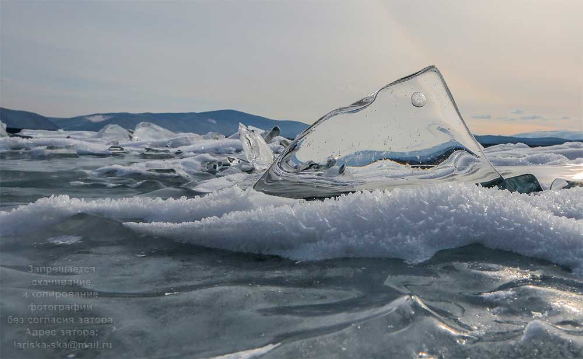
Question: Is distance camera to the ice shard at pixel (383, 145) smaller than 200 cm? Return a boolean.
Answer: True

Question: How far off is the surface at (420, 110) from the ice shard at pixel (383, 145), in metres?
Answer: About 0.088 m.

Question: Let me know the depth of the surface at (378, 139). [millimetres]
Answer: About 1113 mm.

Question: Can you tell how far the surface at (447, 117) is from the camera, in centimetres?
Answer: About 109.9 cm.

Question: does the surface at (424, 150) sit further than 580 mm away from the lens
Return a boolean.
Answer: True

